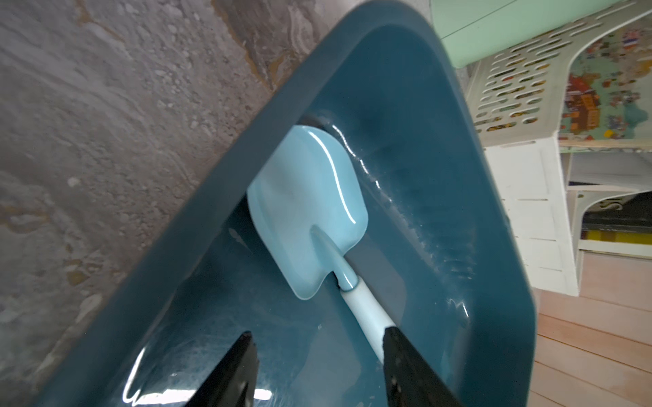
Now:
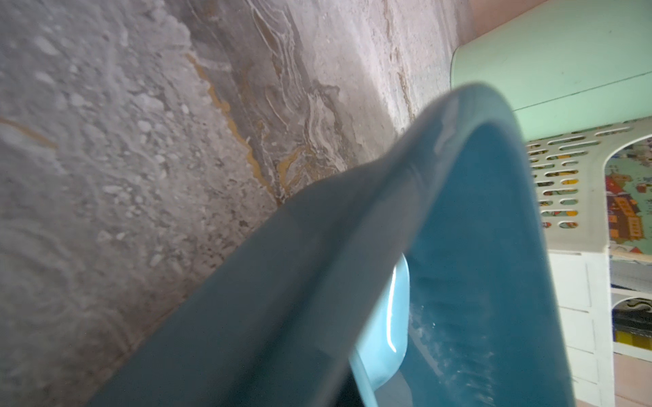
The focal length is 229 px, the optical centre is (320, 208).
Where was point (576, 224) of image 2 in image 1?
[536, 118]
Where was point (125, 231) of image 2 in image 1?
[172, 102]
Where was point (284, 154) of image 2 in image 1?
[272, 56]
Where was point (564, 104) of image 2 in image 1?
[530, 2]
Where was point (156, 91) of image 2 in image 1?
[175, 2]
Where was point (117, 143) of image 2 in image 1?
[158, 41]
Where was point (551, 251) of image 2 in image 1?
[511, 143]
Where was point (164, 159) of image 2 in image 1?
[188, 54]
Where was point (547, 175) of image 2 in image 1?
[521, 81]
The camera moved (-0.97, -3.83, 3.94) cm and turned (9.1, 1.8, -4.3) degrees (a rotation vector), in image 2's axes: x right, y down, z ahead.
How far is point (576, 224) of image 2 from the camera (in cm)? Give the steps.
In image 1: (536, 118)
Lens distortion: small
Without the rotation = (536, 118) rotated by (-9.1, -1.8, 4.3) degrees = (519, 174)
Shift in x = 519 - 576 = -57 px
Pixels from centre = 519 - 320 = 199 px
Depth = (focal length · move right - pixels from centre · move ahead) / shift = (229 · (-0.97) - 199 · 3.94) / (-57) = (-222.13 - 784.06) / (-57) = -1006.19 / (-57) = 17.7 cm
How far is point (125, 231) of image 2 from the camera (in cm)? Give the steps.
In image 1: (172, 102)
Lens distortion: small, but non-square pixels can throw off triangulation
Estimated depth ≈ 6.5 cm
